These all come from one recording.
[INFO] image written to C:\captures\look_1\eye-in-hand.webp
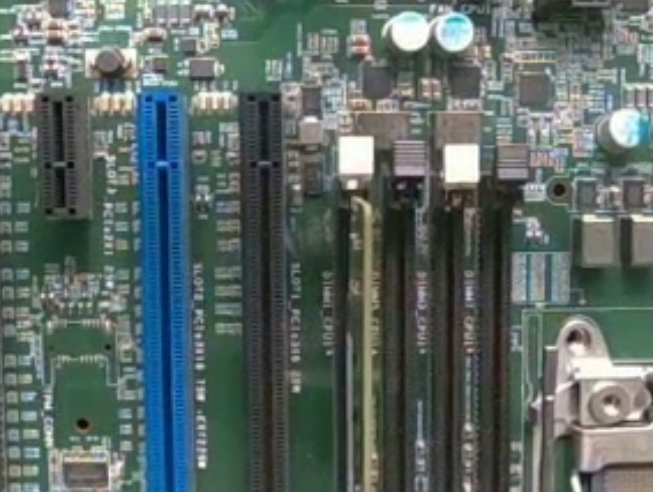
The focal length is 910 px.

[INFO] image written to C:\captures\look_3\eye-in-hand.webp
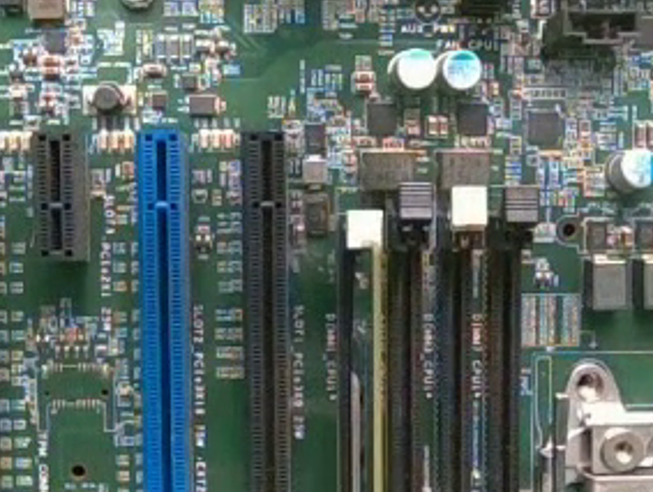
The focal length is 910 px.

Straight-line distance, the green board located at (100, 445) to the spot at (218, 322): 3.6 centimeters.
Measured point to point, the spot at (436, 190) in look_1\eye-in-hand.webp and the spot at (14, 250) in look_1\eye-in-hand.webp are 9.1 centimeters apart.
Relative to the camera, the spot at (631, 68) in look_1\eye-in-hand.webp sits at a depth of 19.6 centimeters.
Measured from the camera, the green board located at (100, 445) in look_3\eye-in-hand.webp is 19.0 centimeters away.
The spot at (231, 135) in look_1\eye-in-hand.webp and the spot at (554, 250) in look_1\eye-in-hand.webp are 7.4 centimeters apart.
